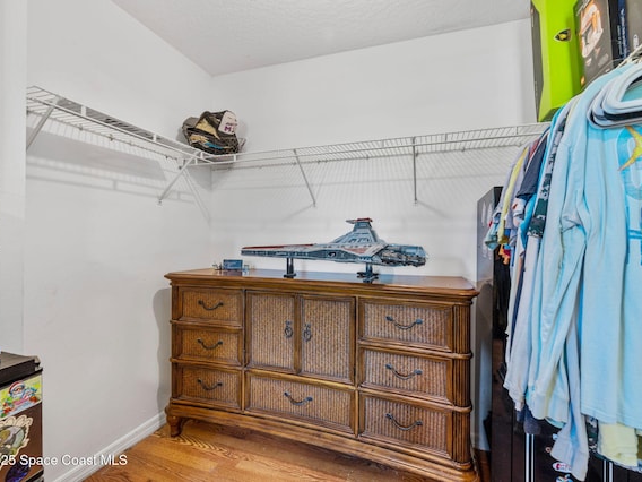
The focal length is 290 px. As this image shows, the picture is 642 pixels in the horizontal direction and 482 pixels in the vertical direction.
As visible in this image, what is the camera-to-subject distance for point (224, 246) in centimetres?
213

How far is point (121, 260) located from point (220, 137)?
0.88 m

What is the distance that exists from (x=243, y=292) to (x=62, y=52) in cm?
132

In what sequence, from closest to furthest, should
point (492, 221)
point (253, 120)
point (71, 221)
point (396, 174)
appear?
point (492, 221)
point (71, 221)
point (396, 174)
point (253, 120)

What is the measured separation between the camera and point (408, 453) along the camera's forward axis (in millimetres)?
1207

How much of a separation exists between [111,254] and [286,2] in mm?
1531

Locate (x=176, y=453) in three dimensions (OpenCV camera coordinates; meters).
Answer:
(-0.73, 1.08, 1.54)

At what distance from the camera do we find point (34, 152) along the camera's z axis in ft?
4.15

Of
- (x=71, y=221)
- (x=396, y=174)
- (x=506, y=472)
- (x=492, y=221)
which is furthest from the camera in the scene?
(x=396, y=174)

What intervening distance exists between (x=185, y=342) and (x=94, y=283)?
524 millimetres

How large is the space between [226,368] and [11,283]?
0.90 metres

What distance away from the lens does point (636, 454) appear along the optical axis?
0.55 meters

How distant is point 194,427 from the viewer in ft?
5.73

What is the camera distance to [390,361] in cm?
127

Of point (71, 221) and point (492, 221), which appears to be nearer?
point (492, 221)

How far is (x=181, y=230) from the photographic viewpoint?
1940 mm

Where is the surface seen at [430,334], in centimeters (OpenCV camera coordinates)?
(46, 39, 120)

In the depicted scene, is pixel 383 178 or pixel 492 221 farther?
pixel 383 178

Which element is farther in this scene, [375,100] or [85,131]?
[375,100]

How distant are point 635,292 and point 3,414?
55.7 inches

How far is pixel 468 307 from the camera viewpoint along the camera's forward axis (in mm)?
1151

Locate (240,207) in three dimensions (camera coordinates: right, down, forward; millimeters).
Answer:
(-560, -234, 2089)

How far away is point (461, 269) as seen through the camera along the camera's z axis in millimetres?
1569
